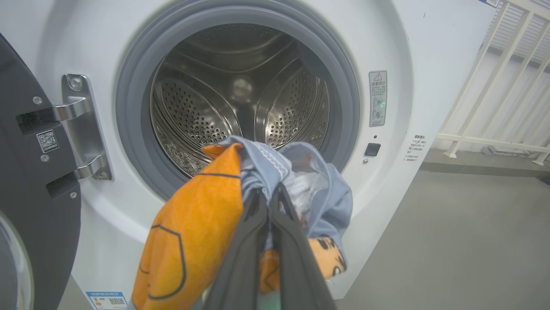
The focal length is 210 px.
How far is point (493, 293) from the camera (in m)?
0.599
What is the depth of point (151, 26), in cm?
21.3
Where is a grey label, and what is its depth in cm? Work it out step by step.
Location: (378, 97)
Edge pixels: (378, 71), (378, 126)
Apparent size = 126 − 71 = 55 px
Physical size ≈ 8.2 cm
Depth = focal length × physical size / apparent size = 210 × 8.2 / 55 = 31.3 cm
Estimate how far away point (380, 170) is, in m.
0.359
